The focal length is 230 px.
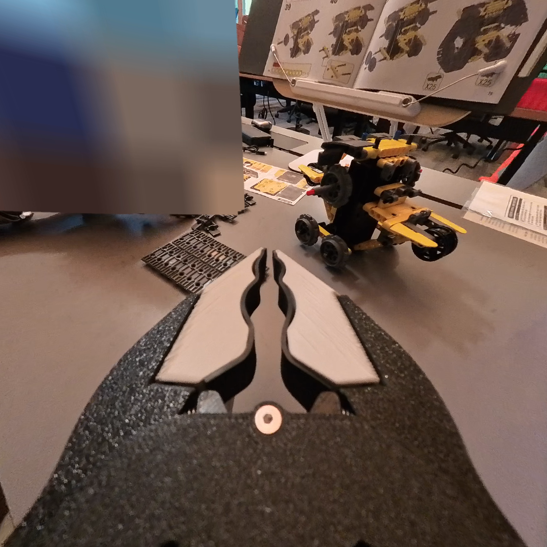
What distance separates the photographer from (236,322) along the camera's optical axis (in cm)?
8.2

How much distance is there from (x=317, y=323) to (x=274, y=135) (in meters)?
0.707

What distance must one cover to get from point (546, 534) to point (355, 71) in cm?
49.0

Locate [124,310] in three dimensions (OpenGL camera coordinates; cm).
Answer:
(-13.8, -3.4, -21.3)

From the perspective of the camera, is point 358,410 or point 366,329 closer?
point 358,410

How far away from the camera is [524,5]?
236 millimetres

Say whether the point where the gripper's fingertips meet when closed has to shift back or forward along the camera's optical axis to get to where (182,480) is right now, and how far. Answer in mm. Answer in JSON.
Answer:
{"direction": "back", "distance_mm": 110}

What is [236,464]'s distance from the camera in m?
0.045

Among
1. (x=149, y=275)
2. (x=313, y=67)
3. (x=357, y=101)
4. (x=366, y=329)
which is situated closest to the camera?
(x=366, y=329)

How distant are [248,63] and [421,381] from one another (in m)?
0.590

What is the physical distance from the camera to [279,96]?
6.205ft

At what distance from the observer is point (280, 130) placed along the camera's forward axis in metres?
0.697

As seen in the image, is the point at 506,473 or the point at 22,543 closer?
the point at 22,543

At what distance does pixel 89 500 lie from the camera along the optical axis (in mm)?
41

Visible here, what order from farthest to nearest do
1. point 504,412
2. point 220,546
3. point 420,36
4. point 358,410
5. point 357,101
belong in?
point 357,101, point 420,36, point 504,412, point 358,410, point 220,546

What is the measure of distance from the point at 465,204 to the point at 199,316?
0.511 meters

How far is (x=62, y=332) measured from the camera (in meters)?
0.194

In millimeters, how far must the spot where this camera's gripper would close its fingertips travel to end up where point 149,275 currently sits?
163

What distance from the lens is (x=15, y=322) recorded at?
197mm

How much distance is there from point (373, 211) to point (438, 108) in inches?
7.98

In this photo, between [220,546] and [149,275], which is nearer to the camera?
[220,546]

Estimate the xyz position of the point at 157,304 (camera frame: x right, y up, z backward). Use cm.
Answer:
(-11.1, -3.0, -22.0)

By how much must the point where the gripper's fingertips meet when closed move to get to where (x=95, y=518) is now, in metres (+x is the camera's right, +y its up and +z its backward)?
(-0.030, -0.056, 0.114)

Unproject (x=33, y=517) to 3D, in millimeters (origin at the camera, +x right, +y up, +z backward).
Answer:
(-45, -46, -43)

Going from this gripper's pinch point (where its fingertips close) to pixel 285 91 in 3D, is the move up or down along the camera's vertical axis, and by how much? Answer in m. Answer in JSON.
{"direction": "up", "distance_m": 0.317}

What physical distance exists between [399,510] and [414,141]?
4075 mm

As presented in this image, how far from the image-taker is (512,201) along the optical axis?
1.423 ft
